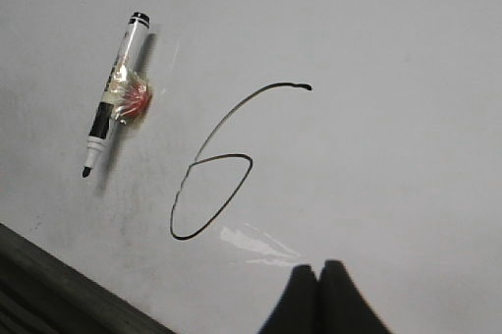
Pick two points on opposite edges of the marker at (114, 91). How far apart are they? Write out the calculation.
Actual size ≈ 13.9 cm
Edge pixels: (86, 175), (142, 13)
Size in the image = √((142 - 86)² + (175 - 13)²) = 171 px
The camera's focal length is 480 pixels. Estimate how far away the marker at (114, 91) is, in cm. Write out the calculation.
Distance from the camera = focal length × actual size / size in the image = 480 × 13.9 / 171 = 39.0 cm
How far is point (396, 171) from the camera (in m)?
0.27
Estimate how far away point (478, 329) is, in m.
0.22
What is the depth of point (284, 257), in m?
0.29
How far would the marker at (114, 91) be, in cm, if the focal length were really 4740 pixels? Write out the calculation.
Distance from the camera = focal length × actual size / size in the image = 4740 × 13.9 / 171 = 385.3 cm
